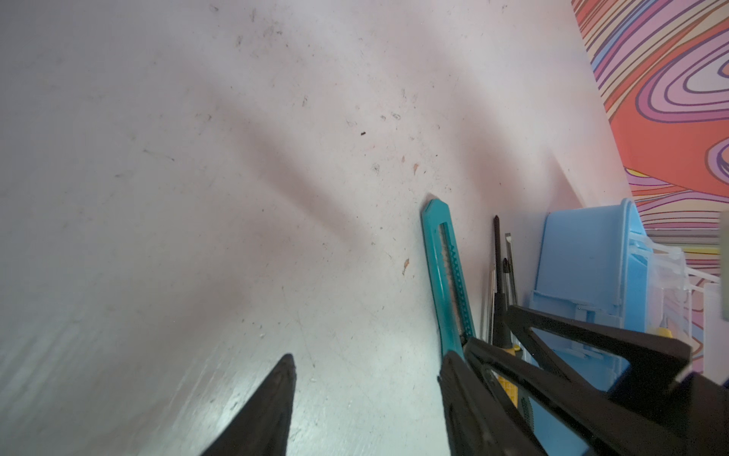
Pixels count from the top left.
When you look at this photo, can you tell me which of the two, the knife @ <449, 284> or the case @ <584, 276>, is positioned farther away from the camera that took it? The case.
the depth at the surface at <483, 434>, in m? 0.063 metres.
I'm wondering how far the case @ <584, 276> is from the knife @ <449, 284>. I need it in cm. 16.8 centimetres.
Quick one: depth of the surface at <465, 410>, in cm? 7.3 centimetres.
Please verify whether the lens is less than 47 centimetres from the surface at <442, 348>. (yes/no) Yes.
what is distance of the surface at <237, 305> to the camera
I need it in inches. 4.5 inches.
